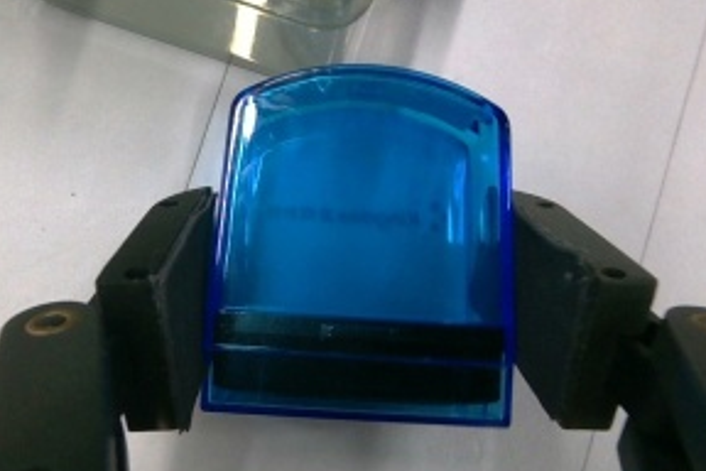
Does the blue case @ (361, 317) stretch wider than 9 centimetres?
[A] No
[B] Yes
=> A
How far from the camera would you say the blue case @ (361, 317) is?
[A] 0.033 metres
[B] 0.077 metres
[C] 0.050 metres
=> B
